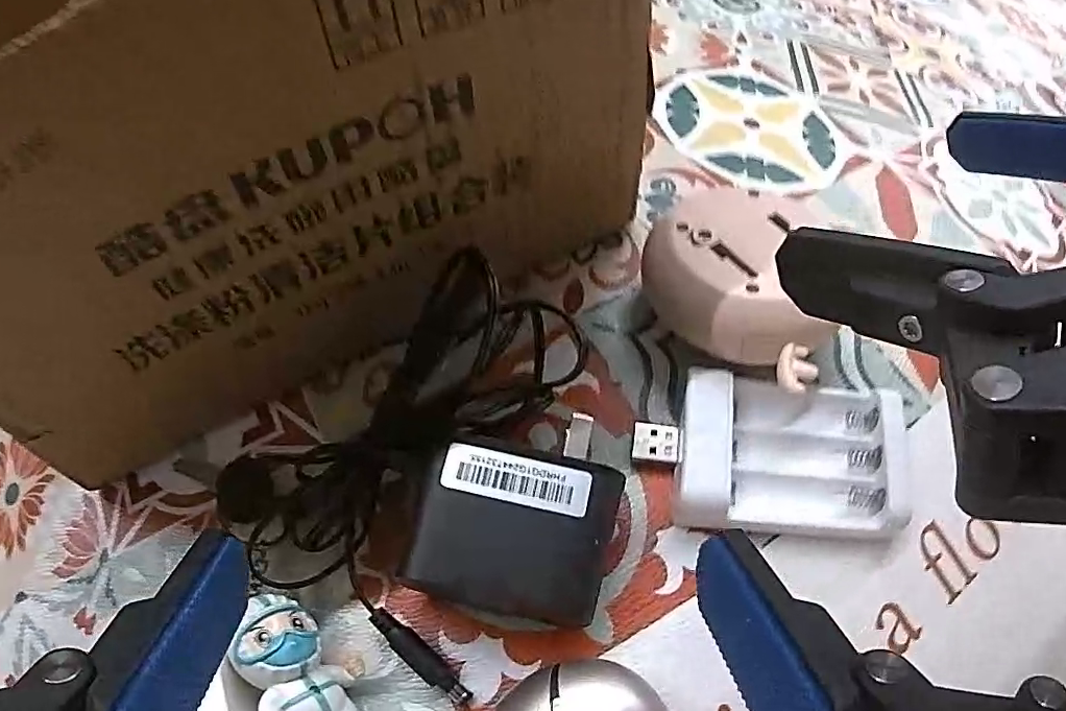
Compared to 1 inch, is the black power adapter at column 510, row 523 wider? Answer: Yep.
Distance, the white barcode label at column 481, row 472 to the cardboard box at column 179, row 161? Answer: 4.1 inches
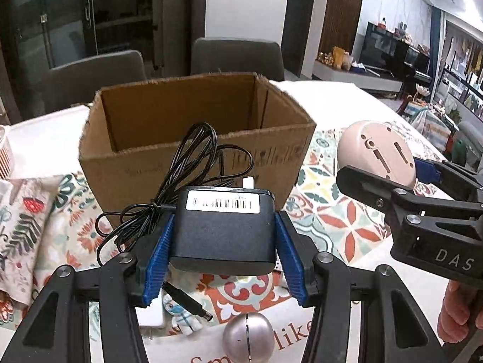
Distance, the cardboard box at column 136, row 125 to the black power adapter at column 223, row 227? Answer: 9.8 inches
